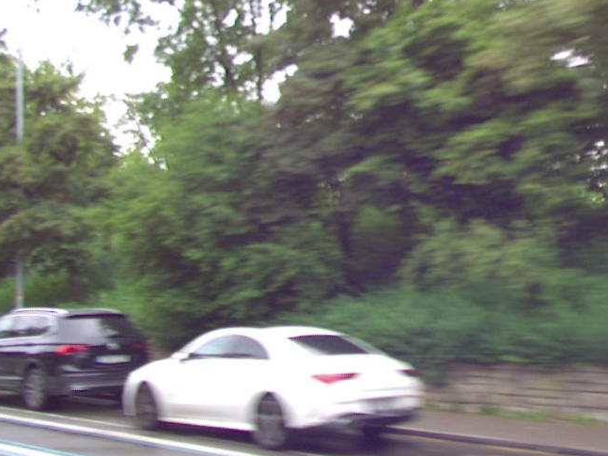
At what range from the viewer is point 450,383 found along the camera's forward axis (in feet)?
46.8

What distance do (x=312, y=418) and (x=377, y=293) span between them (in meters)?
7.97

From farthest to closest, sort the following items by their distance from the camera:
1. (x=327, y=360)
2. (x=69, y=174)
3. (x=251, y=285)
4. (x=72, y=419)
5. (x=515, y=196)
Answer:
1. (x=69, y=174)
2. (x=251, y=285)
3. (x=515, y=196)
4. (x=72, y=419)
5. (x=327, y=360)

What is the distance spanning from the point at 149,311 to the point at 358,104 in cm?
737

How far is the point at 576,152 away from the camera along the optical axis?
1648cm

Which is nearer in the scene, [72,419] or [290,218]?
[72,419]

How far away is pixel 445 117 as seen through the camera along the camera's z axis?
1767 centimetres

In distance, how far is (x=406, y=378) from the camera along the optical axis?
36.4 feet

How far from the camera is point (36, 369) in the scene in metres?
16.3

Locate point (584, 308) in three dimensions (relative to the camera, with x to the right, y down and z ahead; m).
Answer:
(4.30, 1.19, 13.87)

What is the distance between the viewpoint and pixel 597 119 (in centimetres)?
1596

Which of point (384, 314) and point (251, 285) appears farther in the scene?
point (251, 285)

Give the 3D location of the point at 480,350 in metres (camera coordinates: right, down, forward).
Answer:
(2.67, 1.78, 13.86)

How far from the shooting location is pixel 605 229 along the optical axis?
17438 millimetres

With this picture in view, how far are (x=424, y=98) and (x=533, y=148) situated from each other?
2.32 metres

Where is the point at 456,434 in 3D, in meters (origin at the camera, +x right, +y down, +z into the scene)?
(1.92, 2.53, 11.53)

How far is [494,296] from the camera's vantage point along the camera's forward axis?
49.8ft

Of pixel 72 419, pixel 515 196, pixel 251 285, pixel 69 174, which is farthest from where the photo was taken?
pixel 69 174

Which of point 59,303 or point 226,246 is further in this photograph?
point 59,303

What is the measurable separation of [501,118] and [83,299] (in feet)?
40.1

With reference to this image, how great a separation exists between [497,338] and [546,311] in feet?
2.81

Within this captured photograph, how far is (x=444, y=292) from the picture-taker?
1726cm

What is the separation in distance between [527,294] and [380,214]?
362 inches
